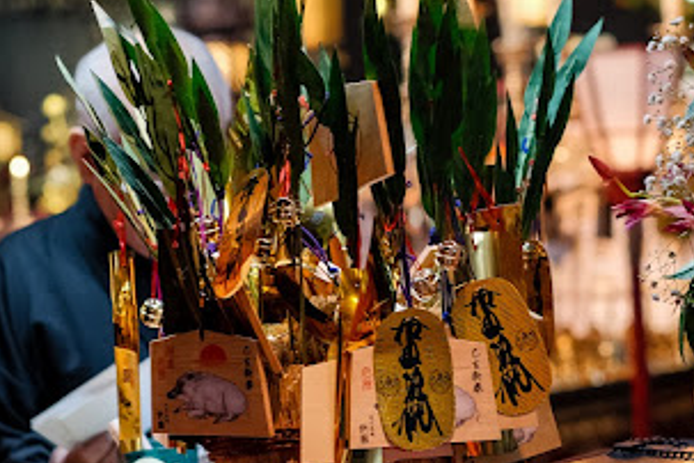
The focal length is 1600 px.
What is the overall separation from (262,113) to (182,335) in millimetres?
240

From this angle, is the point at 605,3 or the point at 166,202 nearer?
the point at 166,202

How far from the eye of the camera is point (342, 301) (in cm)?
161

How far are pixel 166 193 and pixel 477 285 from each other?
355mm

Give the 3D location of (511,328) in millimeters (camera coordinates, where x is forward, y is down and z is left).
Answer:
(1558, 95, -160)

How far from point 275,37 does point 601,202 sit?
2.92 meters

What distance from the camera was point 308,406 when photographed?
1.54 meters

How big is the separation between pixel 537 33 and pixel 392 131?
249cm

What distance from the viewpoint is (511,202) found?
1.66 meters

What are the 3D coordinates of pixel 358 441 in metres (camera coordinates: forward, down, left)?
(1.51, 0.20, -0.01)

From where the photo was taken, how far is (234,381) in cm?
157

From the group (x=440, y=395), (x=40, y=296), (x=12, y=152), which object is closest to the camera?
(x=440, y=395)

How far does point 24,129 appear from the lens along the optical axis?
3.65 meters

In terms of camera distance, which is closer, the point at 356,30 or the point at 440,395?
the point at 440,395

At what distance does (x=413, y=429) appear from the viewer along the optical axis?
1.52m

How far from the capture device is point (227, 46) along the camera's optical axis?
385 cm

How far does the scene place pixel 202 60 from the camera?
9.48ft

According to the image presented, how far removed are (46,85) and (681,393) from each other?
206 cm

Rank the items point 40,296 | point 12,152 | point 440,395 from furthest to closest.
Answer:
point 12,152
point 40,296
point 440,395

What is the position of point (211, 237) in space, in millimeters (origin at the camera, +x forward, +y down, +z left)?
(1672, 6, 142)

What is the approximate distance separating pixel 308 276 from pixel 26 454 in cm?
153

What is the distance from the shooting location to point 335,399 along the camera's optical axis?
5.03 ft
